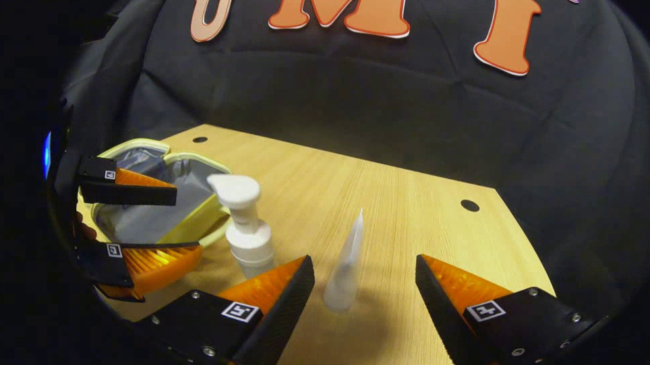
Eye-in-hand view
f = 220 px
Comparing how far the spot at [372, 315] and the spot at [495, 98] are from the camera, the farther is the spot at [495, 98].
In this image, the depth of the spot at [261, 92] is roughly 0.617 metres.
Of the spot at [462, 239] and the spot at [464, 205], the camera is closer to the spot at [462, 239].
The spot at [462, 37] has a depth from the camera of 0.341 metres.
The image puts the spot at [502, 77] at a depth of 0.356 metres.
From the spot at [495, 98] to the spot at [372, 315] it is 0.599 metres.
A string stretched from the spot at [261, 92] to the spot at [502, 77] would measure 0.680 metres.
